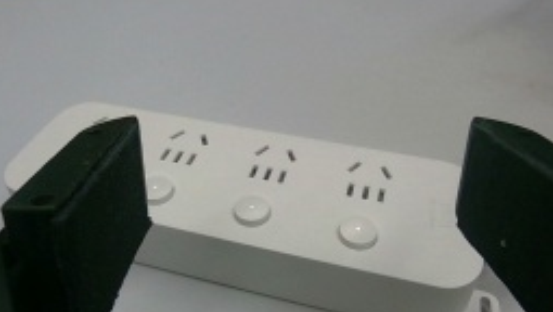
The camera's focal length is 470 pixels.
Q1. distance from camera to the spot at (x=298, y=228)? Reply in plain English.
A1. About 18.1 centimetres from the camera.

Q2. Quick sanity check: the spot at (x=265, y=224) more than 41 centimetres out from the camera? Return a boolean.
A2. False

Q3. the depth at the spot at (x=248, y=265)? Reply in plain English.
A3. I'd say 18.4 centimetres.

Q4. So how far away from us is the spot at (x=100, y=304) in this picture? Reply in plain English.
A4. It's roughly 8.4 centimetres from the lens.

Q5. Between the spot at (x=265, y=224) and the spot at (x=22, y=302), how far is it? Reply in plain English.
A5. Looks like 11.5 centimetres.

Q6. Checking: how far is the spot at (x=22, y=302) from my camera right now? Reply in plain English.
A6. That's 7.4 centimetres.

